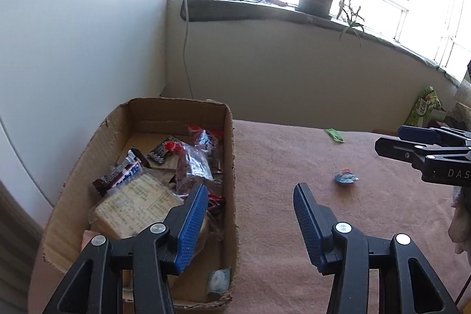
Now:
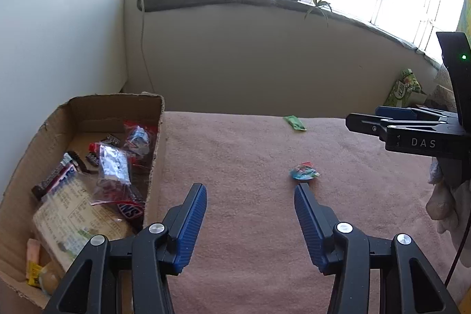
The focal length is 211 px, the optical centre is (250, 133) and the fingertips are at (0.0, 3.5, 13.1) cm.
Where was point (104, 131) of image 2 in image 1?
[163, 132]
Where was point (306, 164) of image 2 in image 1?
[347, 170]
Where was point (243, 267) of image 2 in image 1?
[301, 253]
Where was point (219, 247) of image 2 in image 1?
[281, 237]
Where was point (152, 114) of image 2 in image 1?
[215, 120]
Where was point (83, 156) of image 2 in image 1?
[145, 154]
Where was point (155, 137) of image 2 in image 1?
[222, 140]
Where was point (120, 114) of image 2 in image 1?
[182, 117]
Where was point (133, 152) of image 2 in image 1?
[205, 153]
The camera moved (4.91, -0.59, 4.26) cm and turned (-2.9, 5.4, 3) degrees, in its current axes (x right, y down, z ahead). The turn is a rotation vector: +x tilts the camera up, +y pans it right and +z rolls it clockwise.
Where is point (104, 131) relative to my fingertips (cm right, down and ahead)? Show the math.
Same point in image 1: (163, 132)
Lens distortion: too large to triangulate
Estimated depth ≈ 25.8 cm
Right of the camera ≈ -21.7 cm
Down from the camera ≈ -0.4 cm
Offset = (right, down, depth) - fingertips = (-21.7, -0.4, 25.8) - (0.0, 3.5, 13.1) = (-21.7, -3.9, 12.7) cm
Is that point where the fingertips would close? no
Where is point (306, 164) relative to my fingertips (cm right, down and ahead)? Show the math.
Same point in image 1: (347, 170)
Lens distortion: too large to triangulate
Estimated depth ≈ 27.6 cm
Right of the camera ≈ 7.6 cm
Down from the camera ≈ 4.1 cm
Offset = (right, down, depth) - fingertips = (7.6, 4.1, 27.6) - (0.0, 3.5, 13.1) = (7.6, 0.6, 14.5) cm
Is that point where the fingertips would close? no
